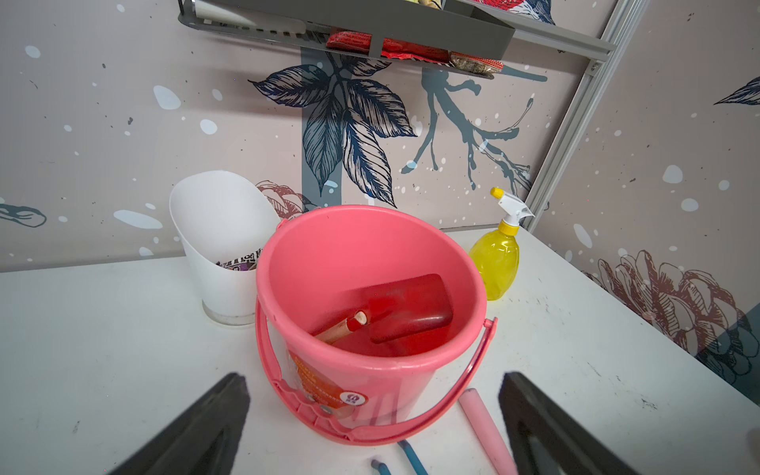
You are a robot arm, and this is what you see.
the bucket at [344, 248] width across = 0.222m
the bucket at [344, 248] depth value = 0.342m
